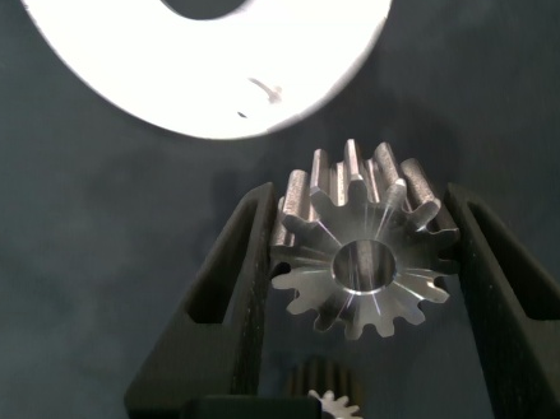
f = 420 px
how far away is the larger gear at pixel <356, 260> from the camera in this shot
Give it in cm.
10.9 cm
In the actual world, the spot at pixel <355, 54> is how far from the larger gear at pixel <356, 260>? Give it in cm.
8.6 cm
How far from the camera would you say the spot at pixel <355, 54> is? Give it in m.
0.155 m
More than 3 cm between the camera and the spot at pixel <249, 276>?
yes
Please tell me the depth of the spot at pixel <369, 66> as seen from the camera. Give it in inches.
6.4 in
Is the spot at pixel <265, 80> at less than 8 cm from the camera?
no
